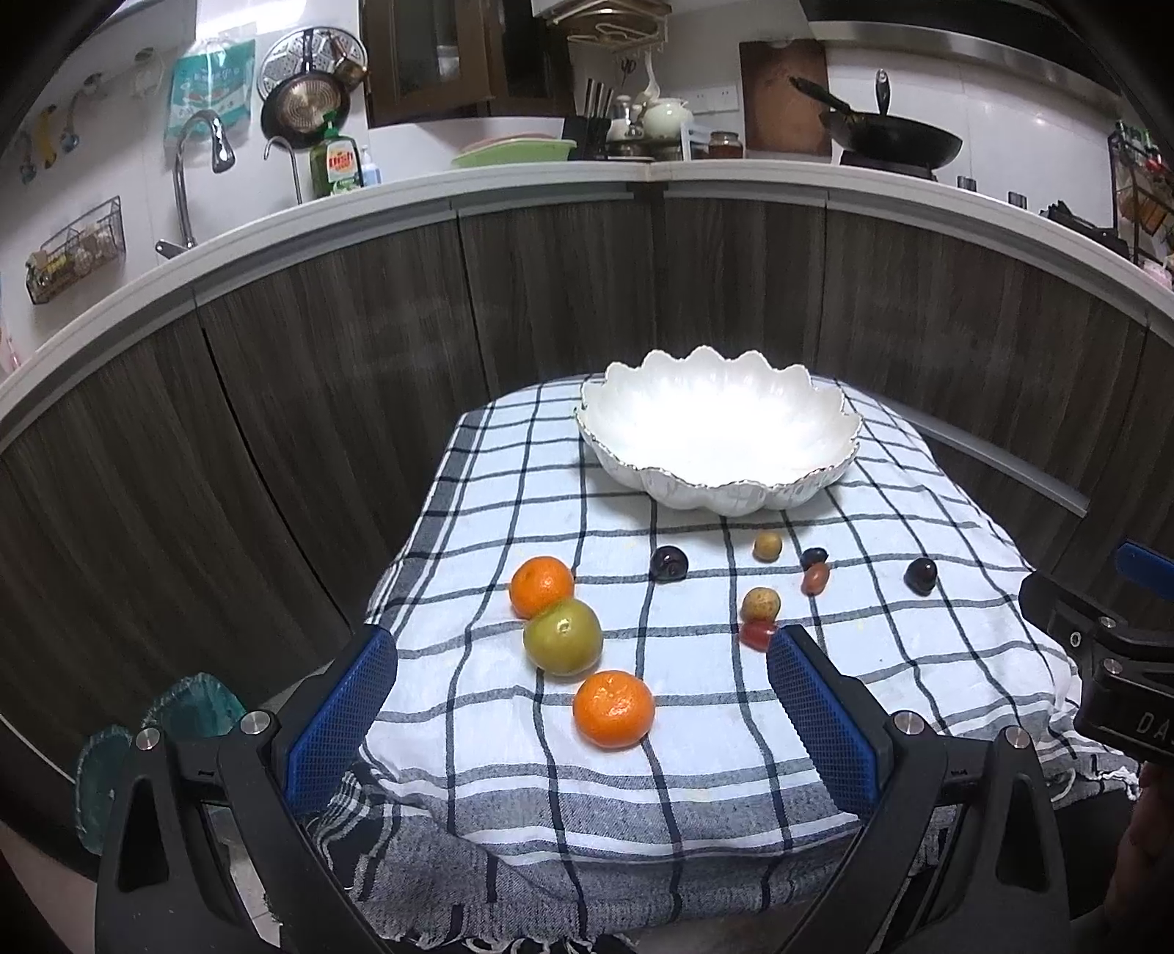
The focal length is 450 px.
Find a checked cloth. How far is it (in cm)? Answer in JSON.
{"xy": [475, 816], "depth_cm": 19.4}
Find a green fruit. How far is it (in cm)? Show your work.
Position in the image: (564, 637)
Edge pixels: (530, 658), (598, 621)
Apparent span = sqrt((598 - 530)^2 + (658 - 621)^2) = 77 px
True span: about 4.6 cm
Distance = focal length * true span / apparent span = 450 * 4.6 / 77 = 26.9 cm
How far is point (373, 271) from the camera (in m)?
0.522
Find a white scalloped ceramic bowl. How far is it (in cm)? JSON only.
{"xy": [731, 439], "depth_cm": 47.3}
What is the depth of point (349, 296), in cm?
51.5
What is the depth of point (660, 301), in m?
0.915
